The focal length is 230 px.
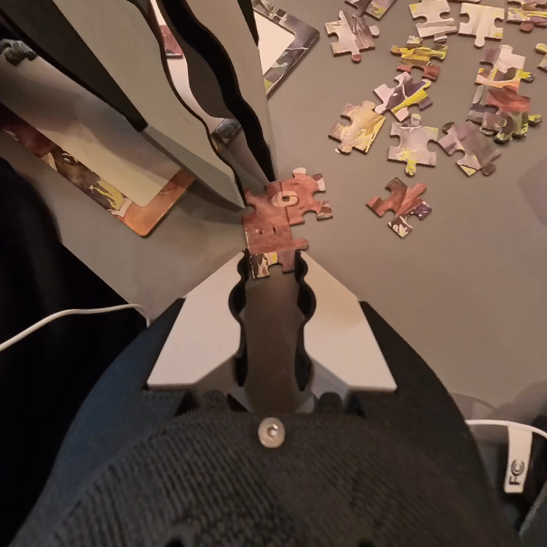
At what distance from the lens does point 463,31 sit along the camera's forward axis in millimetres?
185

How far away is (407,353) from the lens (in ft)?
0.23

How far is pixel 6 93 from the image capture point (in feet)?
0.59

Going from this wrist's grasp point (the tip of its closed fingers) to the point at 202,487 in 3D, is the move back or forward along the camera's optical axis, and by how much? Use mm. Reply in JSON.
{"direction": "back", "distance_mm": 110}

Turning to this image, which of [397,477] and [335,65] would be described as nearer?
[397,477]

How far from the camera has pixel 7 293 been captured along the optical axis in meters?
0.13

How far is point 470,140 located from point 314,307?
0.19 m

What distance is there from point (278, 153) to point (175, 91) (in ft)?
0.28

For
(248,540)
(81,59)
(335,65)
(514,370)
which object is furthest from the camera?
(335,65)

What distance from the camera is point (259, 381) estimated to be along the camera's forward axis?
144mm

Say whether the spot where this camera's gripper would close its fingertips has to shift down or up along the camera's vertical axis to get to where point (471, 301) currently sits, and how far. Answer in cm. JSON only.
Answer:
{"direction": "down", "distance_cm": 3.3}

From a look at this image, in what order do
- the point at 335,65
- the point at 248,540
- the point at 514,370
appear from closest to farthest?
the point at 248,540
the point at 514,370
the point at 335,65

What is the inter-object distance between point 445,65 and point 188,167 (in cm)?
22.1

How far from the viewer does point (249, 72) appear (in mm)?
116

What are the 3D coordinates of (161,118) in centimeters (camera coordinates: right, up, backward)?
(-4.9, 6.8, -10.0)

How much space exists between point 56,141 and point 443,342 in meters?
0.31

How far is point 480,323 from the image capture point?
0.483ft

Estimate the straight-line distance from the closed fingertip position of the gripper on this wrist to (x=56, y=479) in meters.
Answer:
0.13

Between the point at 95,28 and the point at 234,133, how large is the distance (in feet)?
0.33

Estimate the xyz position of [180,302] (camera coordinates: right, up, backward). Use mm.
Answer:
(-37, -12, -92)

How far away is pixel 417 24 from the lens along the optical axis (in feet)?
0.61

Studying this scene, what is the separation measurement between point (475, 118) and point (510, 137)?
0.088 ft

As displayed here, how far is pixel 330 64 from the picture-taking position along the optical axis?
184mm

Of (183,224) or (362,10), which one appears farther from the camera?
(362,10)

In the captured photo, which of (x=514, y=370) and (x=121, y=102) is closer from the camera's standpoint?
(x=121, y=102)

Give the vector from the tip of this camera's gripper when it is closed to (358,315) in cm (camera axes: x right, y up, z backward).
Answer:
(3.2, -3.0, 6.7)

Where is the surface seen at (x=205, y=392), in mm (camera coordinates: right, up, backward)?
(-19, -33, -64)
